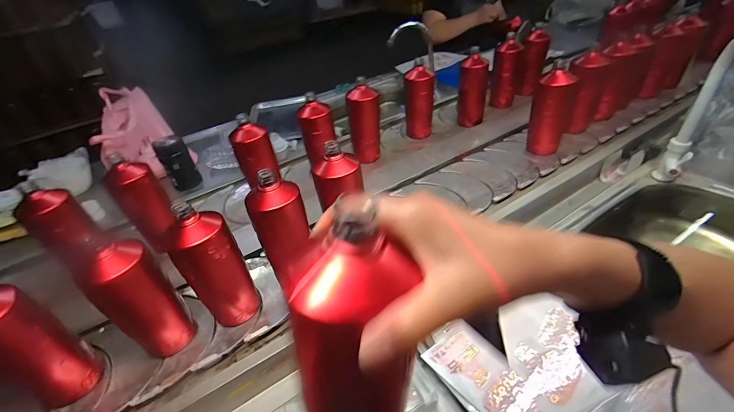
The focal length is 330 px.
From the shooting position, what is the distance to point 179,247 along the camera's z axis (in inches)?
16.94

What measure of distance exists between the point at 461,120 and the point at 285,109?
26.92 inches

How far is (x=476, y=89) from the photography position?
0.889m

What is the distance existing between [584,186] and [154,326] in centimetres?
88.6

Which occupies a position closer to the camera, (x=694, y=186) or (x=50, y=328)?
(x=50, y=328)

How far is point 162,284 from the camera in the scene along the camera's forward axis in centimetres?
45.4

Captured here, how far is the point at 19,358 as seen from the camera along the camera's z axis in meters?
0.400

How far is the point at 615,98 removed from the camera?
0.845 m

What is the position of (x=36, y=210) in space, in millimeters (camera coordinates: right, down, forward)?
(-546, 8, 539)

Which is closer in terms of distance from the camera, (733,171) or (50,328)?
(50,328)

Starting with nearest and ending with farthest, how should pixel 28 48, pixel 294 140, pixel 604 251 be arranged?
pixel 604 251 → pixel 294 140 → pixel 28 48

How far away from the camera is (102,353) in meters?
0.499

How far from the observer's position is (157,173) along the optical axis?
0.964 metres

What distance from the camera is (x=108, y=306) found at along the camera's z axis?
1.372 feet

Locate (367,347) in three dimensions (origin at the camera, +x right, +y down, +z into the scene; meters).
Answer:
(0.000, 0.064, 0.146)

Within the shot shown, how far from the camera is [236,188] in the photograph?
822mm

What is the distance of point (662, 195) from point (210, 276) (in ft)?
2.990

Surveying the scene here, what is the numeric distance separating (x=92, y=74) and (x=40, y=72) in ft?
0.687

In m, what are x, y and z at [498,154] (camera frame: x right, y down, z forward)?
(0.331, -0.130, 0.818)

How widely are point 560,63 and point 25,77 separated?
2045 millimetres

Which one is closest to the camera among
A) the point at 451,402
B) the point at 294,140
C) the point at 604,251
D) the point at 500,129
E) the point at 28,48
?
the point at 604,251

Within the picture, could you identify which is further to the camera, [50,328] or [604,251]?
[50,328]

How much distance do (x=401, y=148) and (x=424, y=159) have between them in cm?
10.3
